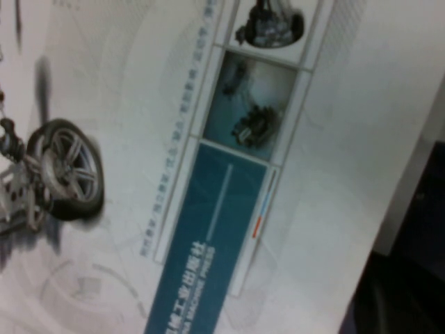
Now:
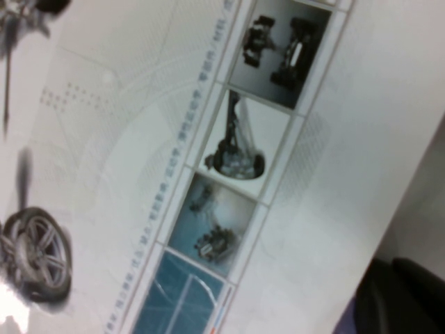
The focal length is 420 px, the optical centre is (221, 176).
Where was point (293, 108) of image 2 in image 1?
out of view
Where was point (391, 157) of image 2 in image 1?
out of view
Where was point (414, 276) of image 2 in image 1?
on the gripper
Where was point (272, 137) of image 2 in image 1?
out of view
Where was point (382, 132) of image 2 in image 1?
out of view
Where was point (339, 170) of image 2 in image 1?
out of view
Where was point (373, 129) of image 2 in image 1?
out of view
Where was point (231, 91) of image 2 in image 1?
out of view
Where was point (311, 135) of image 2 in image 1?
out of view
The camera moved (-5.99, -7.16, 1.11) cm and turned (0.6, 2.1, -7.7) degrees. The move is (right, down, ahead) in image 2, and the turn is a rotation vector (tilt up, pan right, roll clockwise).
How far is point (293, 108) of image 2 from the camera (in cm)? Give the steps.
Same point in image 1: out of view, so can't triangulate
Depth ≈ 16.4 cm
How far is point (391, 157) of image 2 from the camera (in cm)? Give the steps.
Same point in image 1: out of view, so can't triangulate
Depth ≈ 15.2 cm
